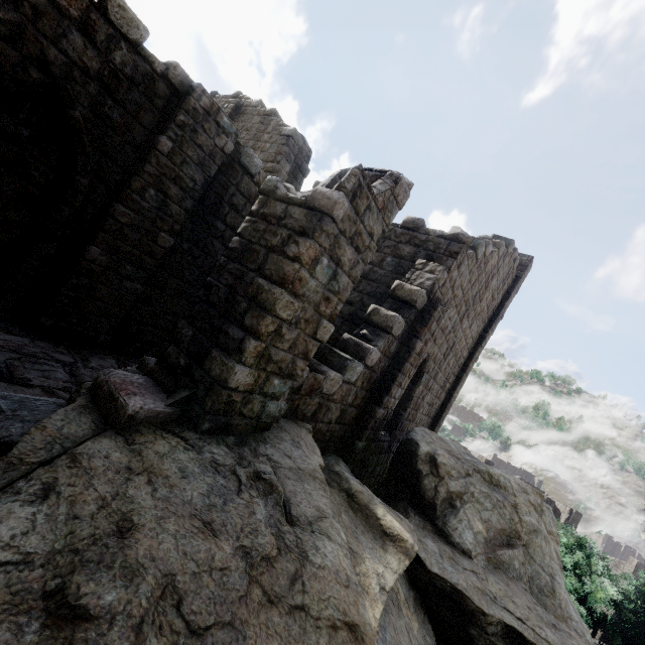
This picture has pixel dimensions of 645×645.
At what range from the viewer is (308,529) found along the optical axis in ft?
9.80

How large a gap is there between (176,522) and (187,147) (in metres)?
7.24

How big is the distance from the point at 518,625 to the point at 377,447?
5470 millimetres

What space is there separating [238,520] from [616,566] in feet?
239

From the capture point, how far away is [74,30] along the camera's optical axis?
5.32 metres

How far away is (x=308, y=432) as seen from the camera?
5.54m

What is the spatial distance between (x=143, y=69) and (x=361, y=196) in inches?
217

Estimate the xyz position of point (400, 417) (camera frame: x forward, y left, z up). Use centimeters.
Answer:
(1176, -285, -347)

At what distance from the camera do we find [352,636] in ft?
7.45

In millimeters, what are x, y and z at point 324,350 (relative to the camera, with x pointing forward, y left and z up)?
(6820, -32, -586)

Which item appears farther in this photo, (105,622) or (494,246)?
(494,246)

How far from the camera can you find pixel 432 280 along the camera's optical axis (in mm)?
8211

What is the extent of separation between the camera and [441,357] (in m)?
12.6

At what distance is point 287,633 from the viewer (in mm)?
2064

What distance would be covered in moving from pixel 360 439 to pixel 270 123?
1461 centimetres

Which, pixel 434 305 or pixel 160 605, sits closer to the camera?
pixel 160 605

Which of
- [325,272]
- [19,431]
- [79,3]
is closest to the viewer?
[19,431]

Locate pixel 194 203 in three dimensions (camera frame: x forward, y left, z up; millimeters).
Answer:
(7562, 3013, 2800)

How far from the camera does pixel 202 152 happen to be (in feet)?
23.8

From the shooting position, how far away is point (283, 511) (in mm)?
3092

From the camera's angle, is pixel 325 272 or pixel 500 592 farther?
pixel 500 592

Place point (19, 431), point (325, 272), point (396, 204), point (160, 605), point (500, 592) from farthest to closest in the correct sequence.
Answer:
point (500, 592)
point (396, 204)
point (325, 272)
point (19, 431)
point (160, 605)

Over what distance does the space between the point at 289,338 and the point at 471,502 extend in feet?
22.7
